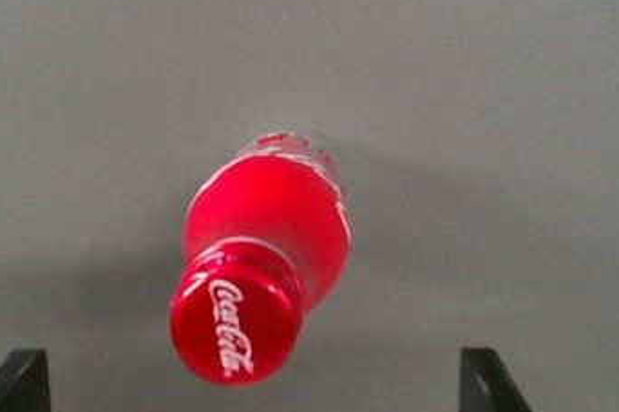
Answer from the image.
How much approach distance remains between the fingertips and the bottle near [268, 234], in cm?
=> 0.7 cm
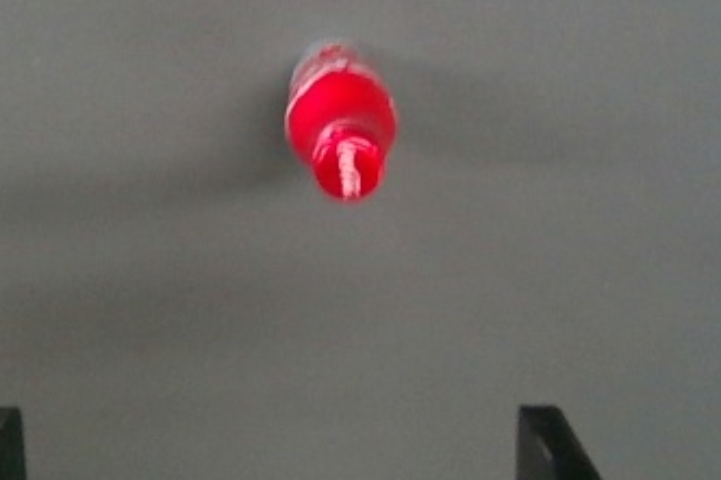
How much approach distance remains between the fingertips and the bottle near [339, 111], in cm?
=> 19.1 cm
